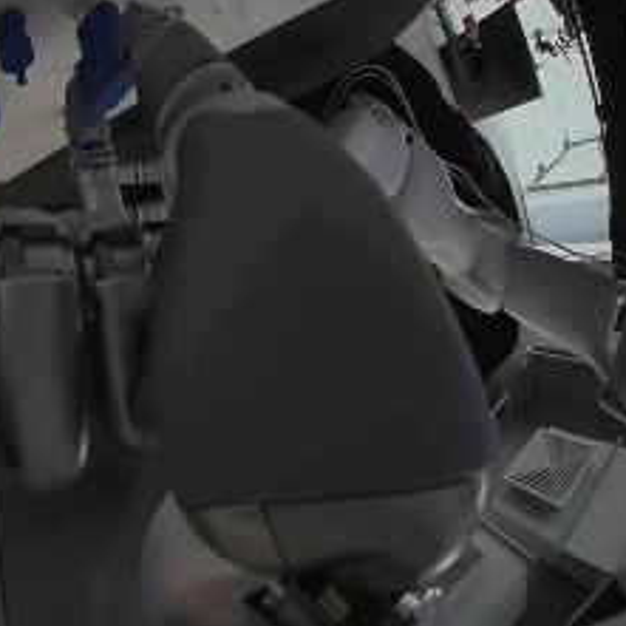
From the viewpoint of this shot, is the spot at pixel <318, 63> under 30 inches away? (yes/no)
Yes

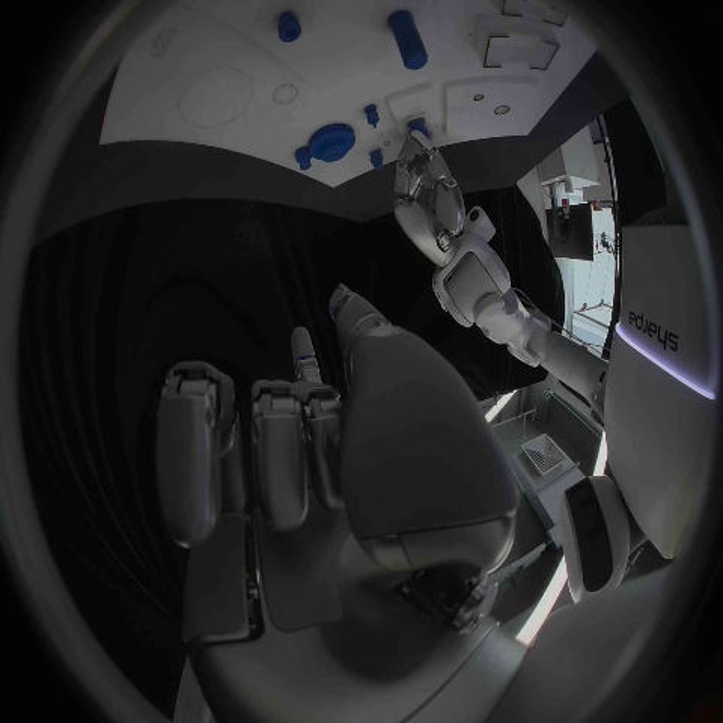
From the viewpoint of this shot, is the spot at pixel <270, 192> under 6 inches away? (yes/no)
No

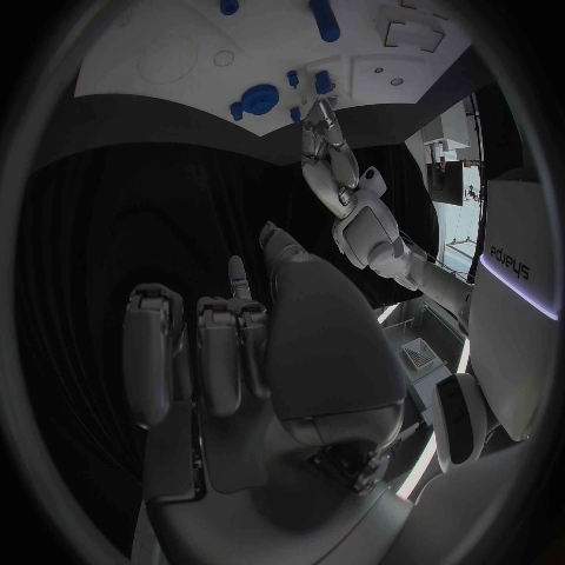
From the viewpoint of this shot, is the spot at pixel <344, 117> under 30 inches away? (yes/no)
Yes

